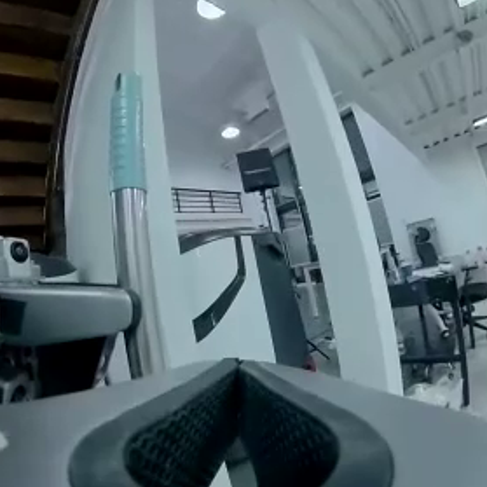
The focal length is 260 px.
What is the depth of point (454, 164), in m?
4.395
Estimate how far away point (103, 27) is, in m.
1.228
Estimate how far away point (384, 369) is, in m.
1.044
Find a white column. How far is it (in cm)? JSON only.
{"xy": [339, 220], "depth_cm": 120.8}
